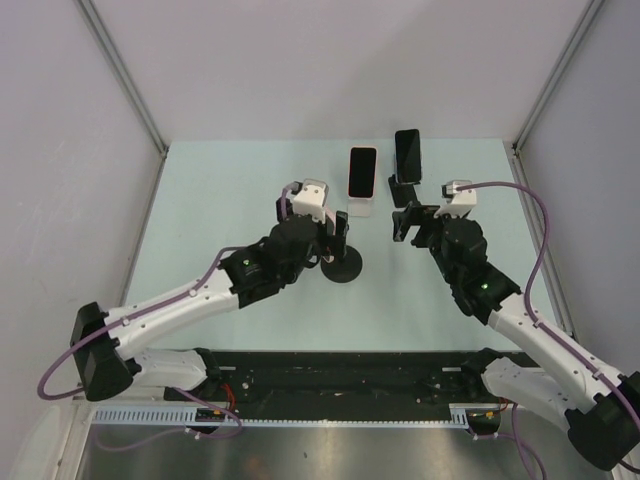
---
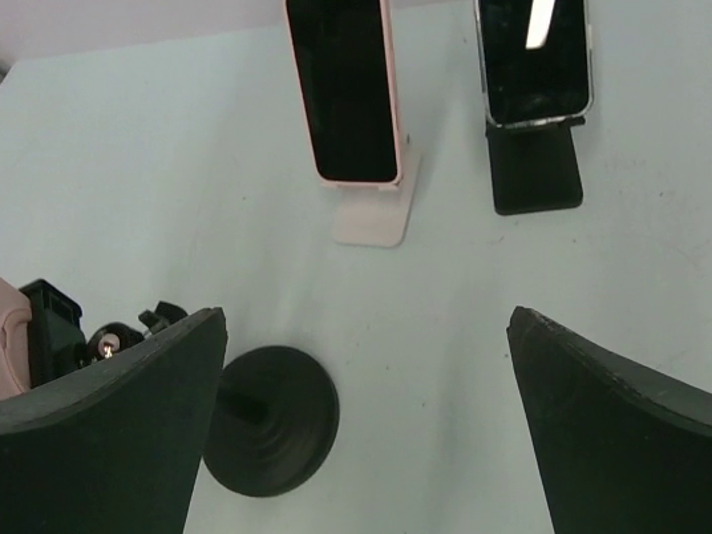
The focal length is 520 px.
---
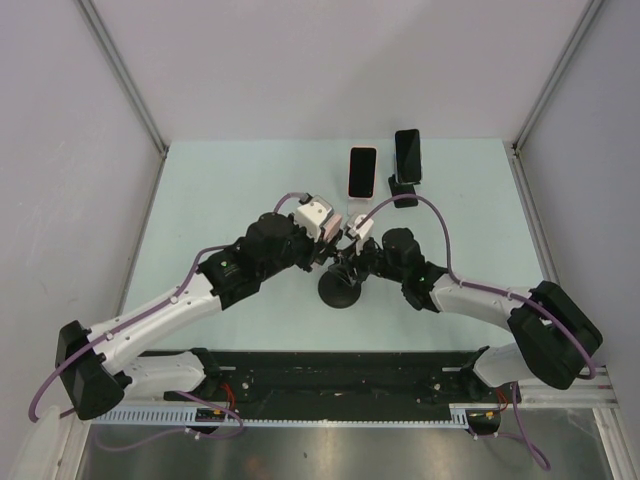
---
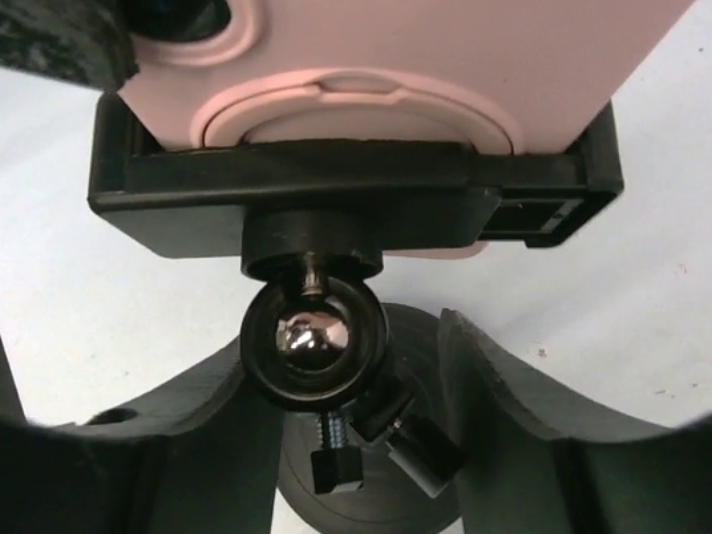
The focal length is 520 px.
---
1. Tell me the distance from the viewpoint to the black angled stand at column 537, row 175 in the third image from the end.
About 428 millimetres.
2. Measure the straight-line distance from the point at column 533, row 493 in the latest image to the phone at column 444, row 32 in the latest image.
About 59 millimetres.
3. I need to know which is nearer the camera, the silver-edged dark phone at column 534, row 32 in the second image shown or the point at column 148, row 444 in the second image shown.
The point at column 148, row 444 in the second image shown.
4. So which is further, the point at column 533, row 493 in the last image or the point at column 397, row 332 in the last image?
The point at column 397, row 332 in the last image.
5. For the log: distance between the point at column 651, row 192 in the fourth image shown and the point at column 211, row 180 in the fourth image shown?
About 269 millimetres.
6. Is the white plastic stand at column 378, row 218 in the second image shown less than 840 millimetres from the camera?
Yes.
